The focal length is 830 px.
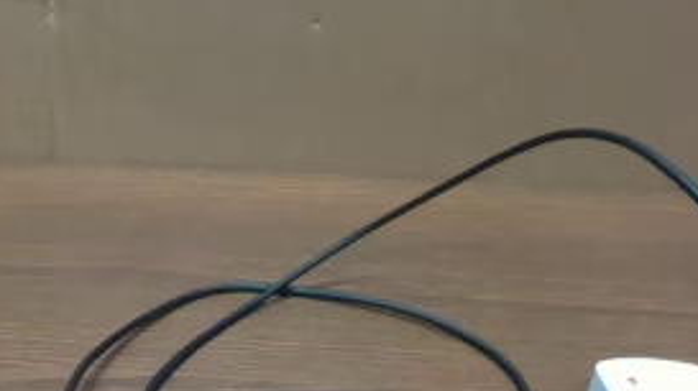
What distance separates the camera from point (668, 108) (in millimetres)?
639

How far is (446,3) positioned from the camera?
59.7 centimetres

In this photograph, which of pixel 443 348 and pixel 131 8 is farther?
pixel 131 8

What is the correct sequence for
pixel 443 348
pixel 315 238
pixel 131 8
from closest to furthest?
pixel 443 348 < pixel 315 238 < pixel 131 8

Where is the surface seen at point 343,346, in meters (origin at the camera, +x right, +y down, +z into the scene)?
(-0.004, 0.079, 0.441)

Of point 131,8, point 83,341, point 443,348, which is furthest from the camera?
point 131,8

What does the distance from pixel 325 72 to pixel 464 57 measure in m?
0.098

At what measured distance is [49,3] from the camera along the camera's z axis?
22.68 inches

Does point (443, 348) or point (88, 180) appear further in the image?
point (88, 180)

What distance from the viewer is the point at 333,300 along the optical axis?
0.482 m

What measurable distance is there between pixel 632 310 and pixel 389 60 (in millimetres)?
235

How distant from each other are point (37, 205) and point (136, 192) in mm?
72

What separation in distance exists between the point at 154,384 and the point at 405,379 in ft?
0.407

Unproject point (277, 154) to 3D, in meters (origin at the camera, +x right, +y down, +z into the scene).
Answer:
(-0.057, -0.031, 0.634)

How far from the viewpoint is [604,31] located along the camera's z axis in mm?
613

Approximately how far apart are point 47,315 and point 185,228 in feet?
0.419

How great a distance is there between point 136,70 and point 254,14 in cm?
9.7

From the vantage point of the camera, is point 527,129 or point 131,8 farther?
point 527,129

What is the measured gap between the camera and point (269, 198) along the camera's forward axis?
59.5 centimetres

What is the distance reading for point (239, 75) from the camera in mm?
608

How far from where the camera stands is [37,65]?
59.3 cm

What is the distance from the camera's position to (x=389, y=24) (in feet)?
1.971

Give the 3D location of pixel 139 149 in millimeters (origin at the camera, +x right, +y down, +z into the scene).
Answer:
(-162, -36, 624)
